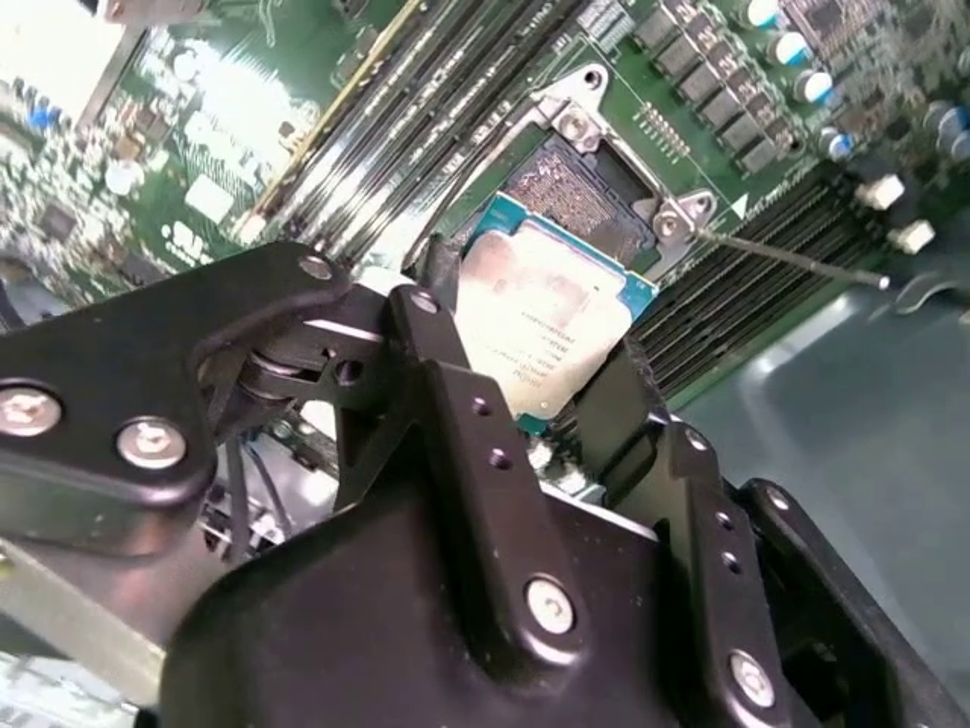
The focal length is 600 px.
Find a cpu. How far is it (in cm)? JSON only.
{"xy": [534, 322], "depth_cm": 14.8}
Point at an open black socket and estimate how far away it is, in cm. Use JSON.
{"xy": [584, 185], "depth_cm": 19.8}
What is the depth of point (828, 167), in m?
0.190
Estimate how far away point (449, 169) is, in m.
0.198
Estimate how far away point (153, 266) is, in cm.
22.0
